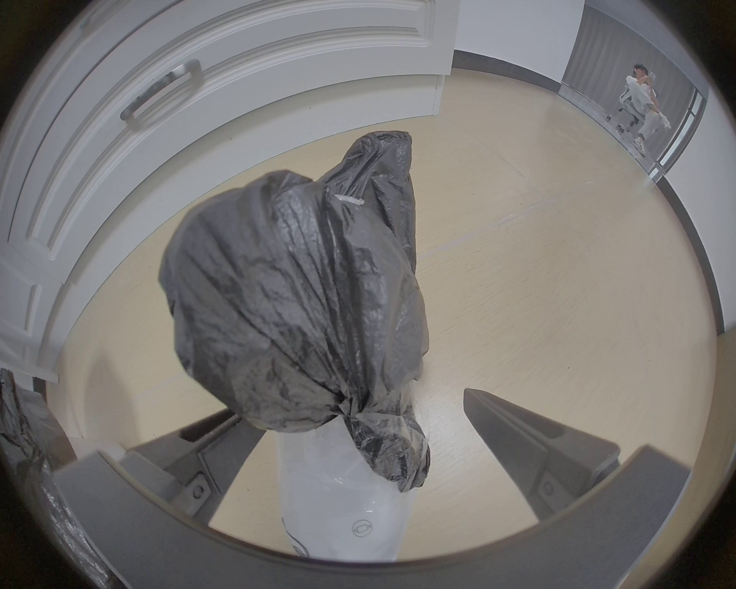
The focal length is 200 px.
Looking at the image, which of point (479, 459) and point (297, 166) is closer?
point (479, 459)

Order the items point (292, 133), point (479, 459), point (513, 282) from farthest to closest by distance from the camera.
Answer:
point (292, 133)
point (513, 282)
point (479, 459)

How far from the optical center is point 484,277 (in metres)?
0.16

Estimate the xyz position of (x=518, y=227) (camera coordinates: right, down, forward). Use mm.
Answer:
(169, -74, 181)

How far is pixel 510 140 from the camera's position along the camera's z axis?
0.26 meters

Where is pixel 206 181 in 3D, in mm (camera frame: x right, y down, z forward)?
(-234, -166, 214)

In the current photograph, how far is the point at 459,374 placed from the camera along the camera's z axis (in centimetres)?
13.3

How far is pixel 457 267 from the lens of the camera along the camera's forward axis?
165 millimetres

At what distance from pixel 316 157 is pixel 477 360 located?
298 millimetres

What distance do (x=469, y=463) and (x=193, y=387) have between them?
237mm

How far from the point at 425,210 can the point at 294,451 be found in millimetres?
242

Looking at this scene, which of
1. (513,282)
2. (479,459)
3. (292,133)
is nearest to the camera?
(479,459)

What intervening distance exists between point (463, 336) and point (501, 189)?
0.663 feet

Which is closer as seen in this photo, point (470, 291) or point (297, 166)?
point (470, 291)

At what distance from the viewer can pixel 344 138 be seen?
0.819 feet

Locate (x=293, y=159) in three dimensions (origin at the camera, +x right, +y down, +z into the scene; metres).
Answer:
(-0.104, -0.190, 0.235)

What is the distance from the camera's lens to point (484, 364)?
0.13m

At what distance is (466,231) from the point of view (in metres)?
0.18

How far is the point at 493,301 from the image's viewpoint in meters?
0.15

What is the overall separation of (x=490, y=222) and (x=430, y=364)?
159 mm

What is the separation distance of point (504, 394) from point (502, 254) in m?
0.13

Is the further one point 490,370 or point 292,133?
point 292,133

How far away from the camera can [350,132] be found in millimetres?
257
